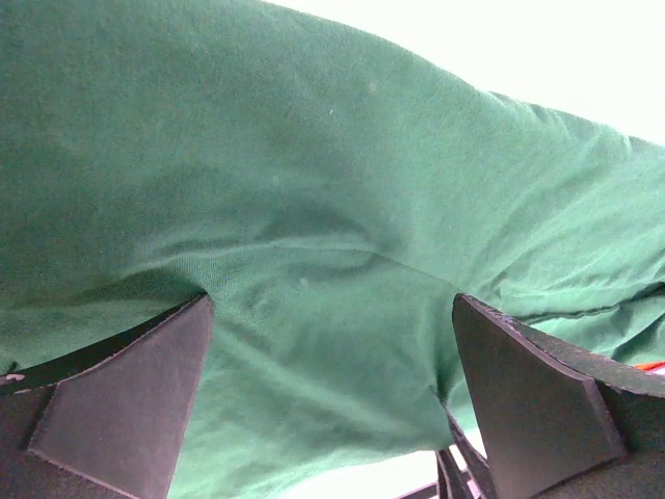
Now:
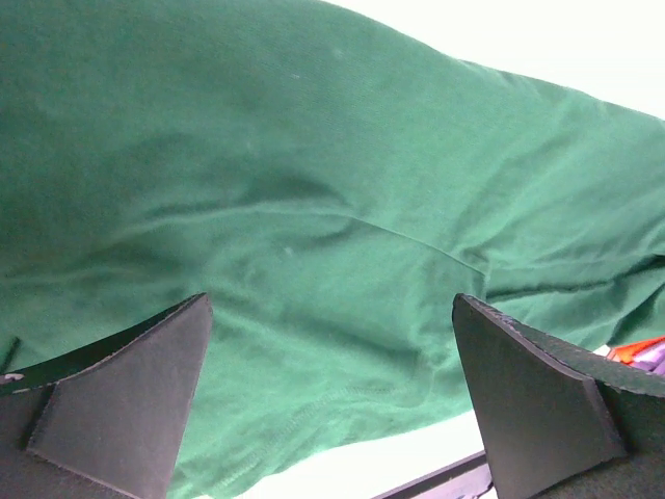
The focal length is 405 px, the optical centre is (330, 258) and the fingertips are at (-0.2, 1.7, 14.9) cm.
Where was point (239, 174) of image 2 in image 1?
[262, 208]
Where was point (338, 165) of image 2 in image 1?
[365, 201]
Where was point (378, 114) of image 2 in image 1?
[408, 151]
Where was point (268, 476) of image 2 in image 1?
out of view
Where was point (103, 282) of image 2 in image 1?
[108, 315]
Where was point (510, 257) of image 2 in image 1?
[522, 286]
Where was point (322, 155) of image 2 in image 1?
[350, 191]
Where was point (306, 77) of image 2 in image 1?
[341, 112]
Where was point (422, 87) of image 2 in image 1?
[452, 123]
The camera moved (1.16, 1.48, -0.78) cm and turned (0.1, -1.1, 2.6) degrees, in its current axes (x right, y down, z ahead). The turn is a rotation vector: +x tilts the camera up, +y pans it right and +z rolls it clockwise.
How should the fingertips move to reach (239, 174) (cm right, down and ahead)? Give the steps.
In image 1: (262, 208)
Lens distortion: small
With the camera's turn undone = (262, 208) rotated by (-0.1, 1.1, -2.6) degrees = (268, 212)
Shift in y = 212 - 174 = 38 px
Pixels from centre = 212 - 258 = -46 px
Depth = (focal length × move down - pixels from centre × move ahead) / shift = (405 × 1.48 - (-46) × (-0.78)) / 38 = (599.4 - 35.88) / 38 = 563.52 / 38 = 14.8 cm
Right of the camera = (x - centre x) × depth / focal length = (239 - 330) × 14.8 / 405 = -3.3 cm
Down from the camera = (y - centre y) × depth / focal length = (174 - 258) × 14.8 / 405 = -3.1 cm
From the fingertips = (right, down, depth) - fingertips = (-3.3, -3.1, 14.8) - (-0.2, 1.7, 14.9) = (-3.1, -4.8, -0.1) cm
Between the fingers? no
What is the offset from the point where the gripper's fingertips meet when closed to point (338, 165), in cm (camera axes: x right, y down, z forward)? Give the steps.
In image 1: (365, 201)
Lens distortion: small
With the camera's turn undone = (365, 201) rotated by (-0.1, 1.1, -2.6) degrees = (370, 200)
Shift in y = 200 - 165 = 35 px
Pixels from centre = 200 - 258 = -58 px
Depth = (focal length × move down - pixels from centre × move ahead) / shift = (405 × 1.48 - (-58) × (-0.78)) / 35 = (599.4 - 45.24) / 35 = 554.16 / 35 = 15.8 cm
Right of the camera = (x - centre x) × depth / focal length = (338 - 330) × 15.8 / 405 = 0.3 cm
Down from the camera = (y - centre y) × depth / focal length = (165 - 258) × 15.8 / 405 = -3.6 cm
From the fingertips = (right, down, depth) - fingertips = (0.3, -3.6, 15.8) - (-0.2, 1.7, 14.9) = (0.5, -5.3, 0.9) cm
Between the fingers? no
